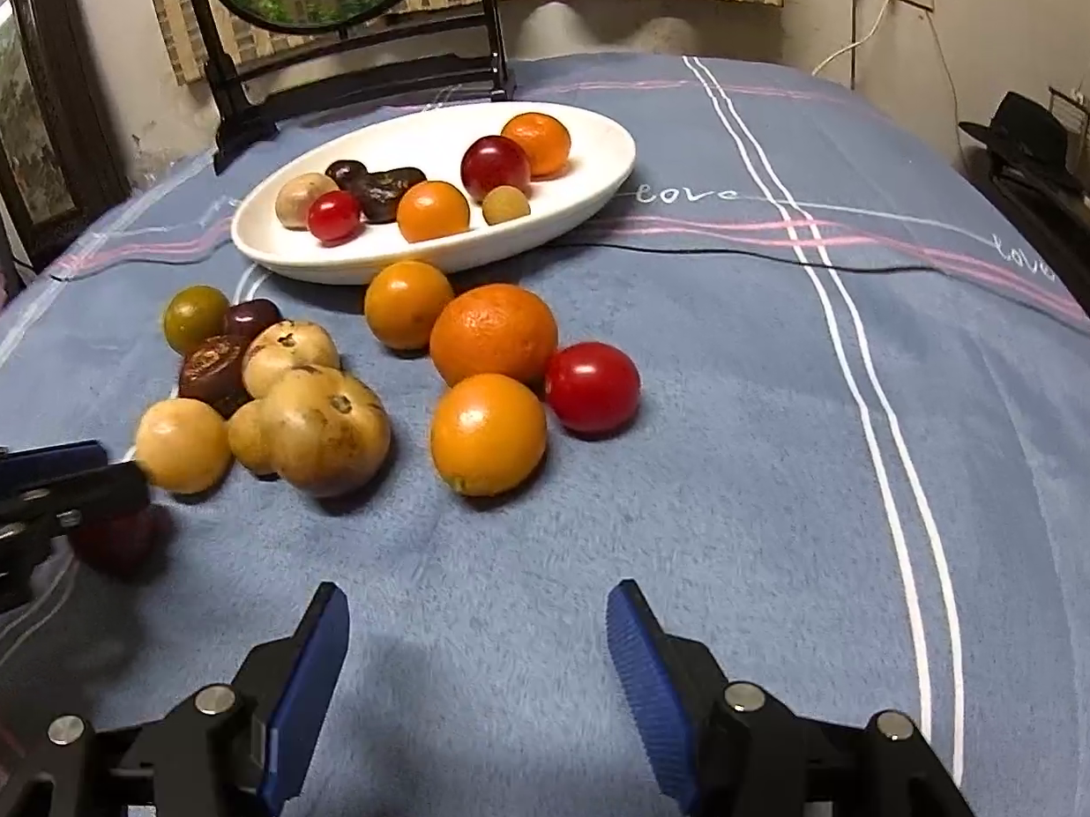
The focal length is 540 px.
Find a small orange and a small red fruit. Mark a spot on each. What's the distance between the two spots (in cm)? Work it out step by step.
Small orange: pixel (490, 423), depth ≈ 15.4 cm
Small red fruit: pixel (334, 216), depth ≈ 28.5 cm
Difference across the image ≈ 15.6 cm
Depth difference = 28.5 - 15.4 = 13.1 cm
Straight-line distance = √(difference across the image² + depth difference²) = √(15.6² + 13.1²) = 20.4 cm
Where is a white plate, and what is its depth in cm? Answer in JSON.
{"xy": [432, 140], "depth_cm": 37.7}
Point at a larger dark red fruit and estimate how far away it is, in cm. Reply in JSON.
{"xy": [496, 160], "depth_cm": 27.4}
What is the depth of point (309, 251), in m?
0.300
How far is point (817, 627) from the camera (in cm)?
12.2
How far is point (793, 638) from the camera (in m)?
0.122
